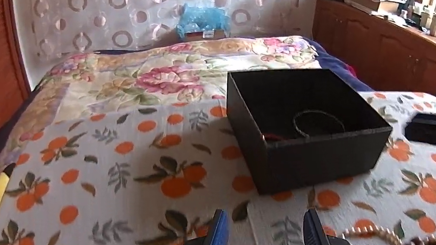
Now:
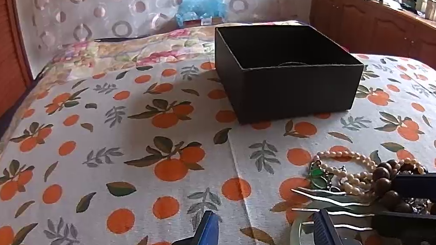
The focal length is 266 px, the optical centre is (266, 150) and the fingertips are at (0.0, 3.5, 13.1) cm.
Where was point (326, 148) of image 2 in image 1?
[350, 223]
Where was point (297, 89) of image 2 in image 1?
[323, 160]
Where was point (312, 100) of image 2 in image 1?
[336, 167]
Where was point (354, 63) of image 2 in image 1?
[381, 124]
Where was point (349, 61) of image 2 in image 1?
[374, 121]
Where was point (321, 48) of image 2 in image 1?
[339, 96]
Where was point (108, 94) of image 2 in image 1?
[108, 144]
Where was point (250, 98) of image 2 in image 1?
[273, 173]
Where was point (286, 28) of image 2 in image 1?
[302, 72]
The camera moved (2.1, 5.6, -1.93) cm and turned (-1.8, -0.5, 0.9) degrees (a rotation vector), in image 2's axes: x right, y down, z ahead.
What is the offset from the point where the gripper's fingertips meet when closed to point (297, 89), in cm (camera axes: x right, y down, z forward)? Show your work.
Same point in image 1: (323, 160)
Lens distortion: small
Without the rotation = (323, 160) rotated by (1.8, 0.5, -0.9) degrees = (325, 151)
Parallax in y = 151 - 89 = 62 px
Pixels from centre = 151 - 150 = 1 px
Depth = (focal length · move down - pixels from centre · move ahead) / parallax = (266 · 5.6 - 1 · (-1.93)) / 62 = (1489.6 - (-1.93)) / 62 = 1491.53 / 62 = 24.1 cm
Right of the camera ≈ 2.8 cm
Down from the camera ≈ -5.7 cm
From the fingertips = (right, down, depth) - fingertips = (2.8, -5.7, 24.1) - (0.0, 3.5, 13.1) = (2.8, -9.2, 11.0) cm
Between the fingers? no
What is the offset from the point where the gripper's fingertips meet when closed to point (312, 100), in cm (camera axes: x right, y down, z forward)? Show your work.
Same point in image 1: (336, 167)
Lens distortion: small
Without the rotation = (336, 167) rotated by (1.8, 0.5, -0.9) degrees = (339, 158)
Parallax in y = 158 - 100 = 58 px
Pixels from centre = 158 - 150 = 8 px
Depth = (focal length · move down - pixels from centre · move ahead) / parallax = (266 · 5.6 - 8 · (-1.93)) / 58 = (1489.6 - (-15.44)) / 58 = 1505.04 / 58 = 25.9 cm
Right of the camera ≈ 4.6 cm
Down from the camera ≈ -5.1 cm
From the fingertips = (right, down, depth) - fingertips = (4.6, -5.1, 25.9) - (0.0, 3.5, 13.1) = (4.6, -8.6, 12.8) cm
Between the fingers? no
